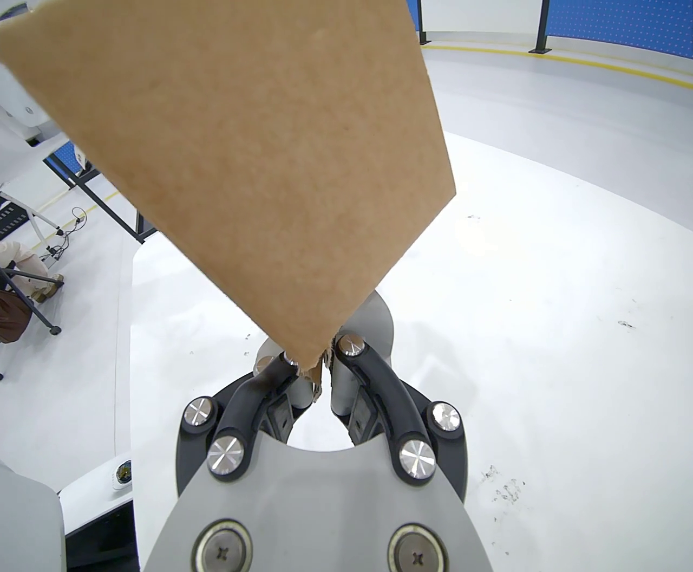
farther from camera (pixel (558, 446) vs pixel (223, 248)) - pixel (558, 446)
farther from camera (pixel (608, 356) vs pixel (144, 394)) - pixel (144, 394)
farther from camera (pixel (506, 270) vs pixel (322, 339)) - pixel (506, 270)
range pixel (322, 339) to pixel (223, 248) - 3.8 cm
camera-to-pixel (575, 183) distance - 28.0 cm
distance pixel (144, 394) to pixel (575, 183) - 56.6 cm
